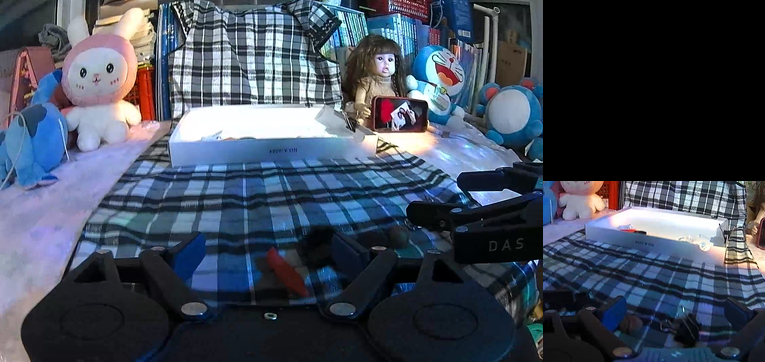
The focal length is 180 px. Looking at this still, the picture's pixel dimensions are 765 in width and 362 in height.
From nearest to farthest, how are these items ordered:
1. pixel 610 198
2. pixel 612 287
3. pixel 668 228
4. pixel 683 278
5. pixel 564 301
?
pixel 564 301 < pixel 612 287 < pixel 683 278 < pixel 668 228 < pixel 610 198

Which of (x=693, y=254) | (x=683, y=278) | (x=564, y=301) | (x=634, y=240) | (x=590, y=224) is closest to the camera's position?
(x=564, y=301)

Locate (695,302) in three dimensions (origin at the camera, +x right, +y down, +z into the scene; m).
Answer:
(0.052, 0.040, 0.231)

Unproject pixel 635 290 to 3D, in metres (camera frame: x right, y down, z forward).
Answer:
(-0.025, 0.025, 0.248)

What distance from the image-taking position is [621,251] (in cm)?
35.1

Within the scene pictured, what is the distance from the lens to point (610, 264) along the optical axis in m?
0.31

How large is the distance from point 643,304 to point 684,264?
0.410 ft

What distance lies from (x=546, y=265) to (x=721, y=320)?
0.30 meters

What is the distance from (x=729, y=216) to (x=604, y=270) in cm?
40.3

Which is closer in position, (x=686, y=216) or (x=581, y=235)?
(x=581, y=235)

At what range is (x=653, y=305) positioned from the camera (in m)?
0.22

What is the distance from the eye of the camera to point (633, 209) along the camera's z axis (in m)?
0.56

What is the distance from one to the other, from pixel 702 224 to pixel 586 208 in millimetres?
382

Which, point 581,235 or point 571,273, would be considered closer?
point 571,273

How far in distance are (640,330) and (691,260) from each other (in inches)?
7.03

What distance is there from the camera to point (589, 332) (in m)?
0.07

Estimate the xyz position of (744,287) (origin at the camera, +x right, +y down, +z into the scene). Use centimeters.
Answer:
(13.6, 2.7, 25.4)

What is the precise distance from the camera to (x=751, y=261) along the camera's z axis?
0.31 meters

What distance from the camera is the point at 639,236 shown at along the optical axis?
1.127 feet

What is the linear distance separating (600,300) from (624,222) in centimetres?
33.2

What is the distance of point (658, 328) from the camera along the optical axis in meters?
0.19

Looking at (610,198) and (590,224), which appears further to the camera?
(610,198)

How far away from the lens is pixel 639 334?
18.5 cm
